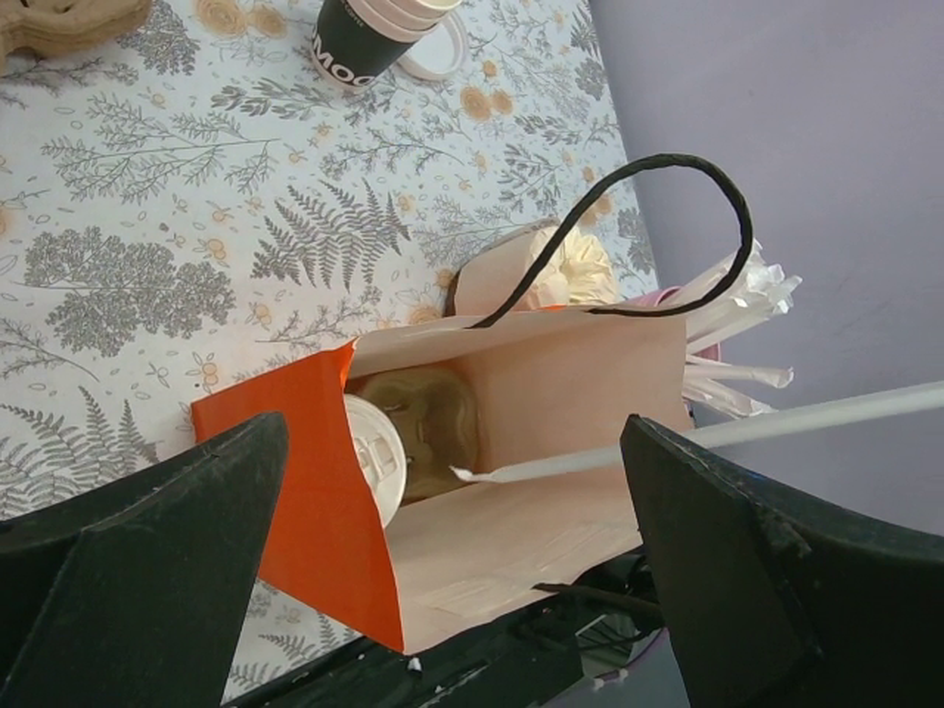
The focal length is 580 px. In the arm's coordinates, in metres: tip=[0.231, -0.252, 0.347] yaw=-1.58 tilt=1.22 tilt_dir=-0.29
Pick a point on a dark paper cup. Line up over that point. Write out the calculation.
Dark paper cup: at (356, 43)
Going straight down, the gripper lands at: (177, 476)
Gap right in the image ≈ 0.076 m
Gap up in the image ≈ 0.344 m
Image right, in the arm's axes = (cos(yaw), sin(yaw)) = (cos(-1.58), sin(-1.58)) = (-0.009, -1.000)
Image up, in the arm's axes = (-sin(yaw), cos(yaw)) = (1.000, -0.009)
Move = gap right × image right + gap up × image up = 0.076 × (-0.009, -1.000) + 0.344 × (1.000, -0.009) = (0.343, -0.079) m
Goal = tip + move = (0.231, -0.252) + (0.343, -0.079) = (0.574, -0.331) m
Length of the move = √(0.343² + (-0.079)²) = 0.352 m
Lined up before moving (within 0.02 m)? 0.352 ≥ 0.02, so no
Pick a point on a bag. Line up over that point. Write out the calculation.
Bag: at (558, 376)
Going straight down, the gripper lands at: (177, 476)
Gap right in the image ≈ 0.198 m
Gap up in the image ≈ 0.068 m
Image right, in the arm's axes = (cos(yaw), sin(yaw)) = (cos(-1.58), sin(-1.58)) = (-0.009, -1.000)
Image up, in the arm's axes = (-sin(yaw), cos(yaw)) = (1.000, -0.009)
Move = gap right × image right + gap up × image up = 0.198 × (-0.009, -1.000) + 0.068 × (1.000, -0.009) = (0.066, -0.199) m
Goal = tip + move = (0.231, -0.252) + (0.066, -0.199) = (0.297, -0.451) m
Length of the move = √(0.066² + (-0.199)²) = 0.210 m
Lined up before moving (within 0.02 m)? 0.210 ≥ 0.02, so no
